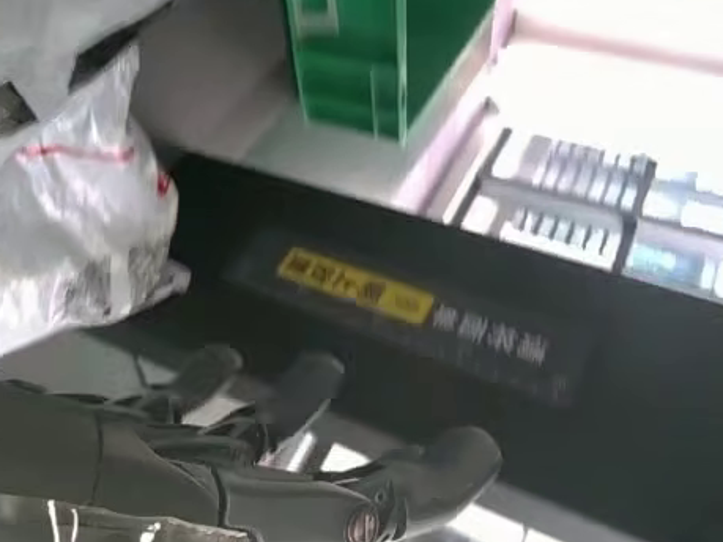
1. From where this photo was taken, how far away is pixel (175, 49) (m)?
0.430 m
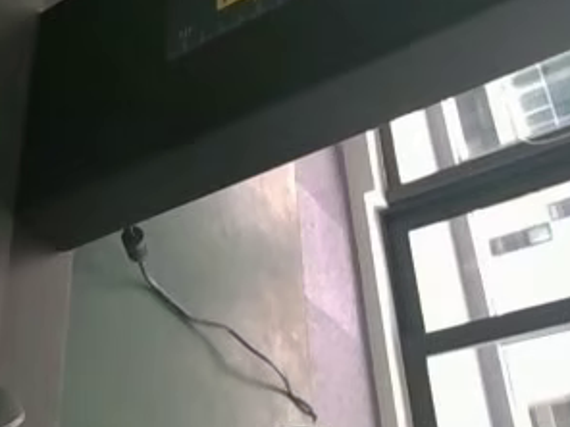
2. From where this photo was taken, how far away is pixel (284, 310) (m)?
0.703 m
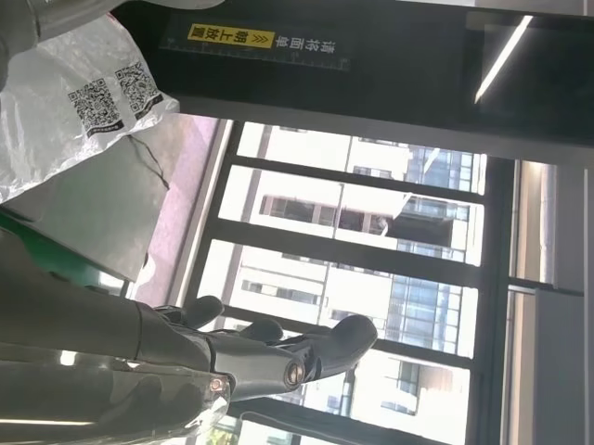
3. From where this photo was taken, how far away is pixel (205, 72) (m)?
0.395 m
